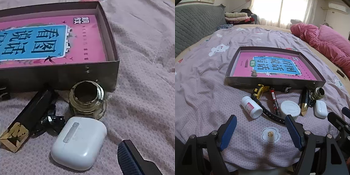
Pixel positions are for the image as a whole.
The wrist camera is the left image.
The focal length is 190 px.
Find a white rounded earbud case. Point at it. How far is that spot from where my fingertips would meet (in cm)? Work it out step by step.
Where the fingertips would meet: at (61, 144), depth ≈ 12.9 cm
White rounded earbud case: at (79, 142), depth ≈ 17.1 cm
Forward = object depth - fingertip depth = 17.1 - 12.9 = 4.2 cm
Right of the fingertips ≈ 1.7 cm
Down from the fingertips ≈ 1.0 cm
Total distance = √(forward² + right² + down²) = √(4.2² + 1.7² + 1.0²) = 4.6 cm
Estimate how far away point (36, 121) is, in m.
0.198
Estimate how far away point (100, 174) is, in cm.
15.9
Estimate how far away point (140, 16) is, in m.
0.369
